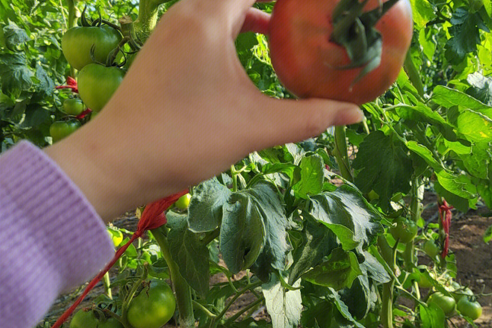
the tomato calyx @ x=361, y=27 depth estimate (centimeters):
37.2
